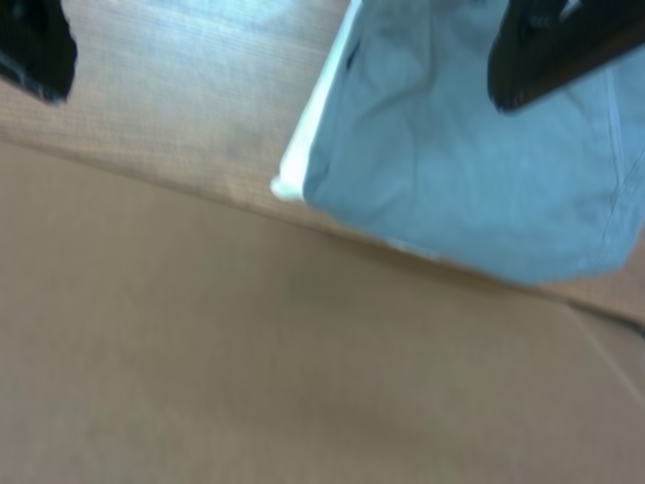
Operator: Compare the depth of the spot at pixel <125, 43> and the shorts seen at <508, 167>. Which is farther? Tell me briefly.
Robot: Looks like the spot at pixel <125, 43>.
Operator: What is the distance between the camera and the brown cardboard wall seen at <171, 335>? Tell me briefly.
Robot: That's 0.264 m.
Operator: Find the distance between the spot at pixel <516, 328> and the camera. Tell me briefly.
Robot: Roughly 0.398 m.
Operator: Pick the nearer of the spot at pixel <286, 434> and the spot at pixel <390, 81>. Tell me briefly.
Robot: Looks like the spot at pixel <286, 434>.
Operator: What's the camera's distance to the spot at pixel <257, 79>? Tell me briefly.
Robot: I'd estimate 0.394 m.
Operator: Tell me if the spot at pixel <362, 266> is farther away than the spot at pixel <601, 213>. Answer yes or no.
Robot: yes
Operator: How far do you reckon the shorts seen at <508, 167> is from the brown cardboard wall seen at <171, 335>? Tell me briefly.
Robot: Around 0.255 m, point to point.
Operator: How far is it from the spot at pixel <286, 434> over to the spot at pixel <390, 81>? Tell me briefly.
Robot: Around 0.222 m.
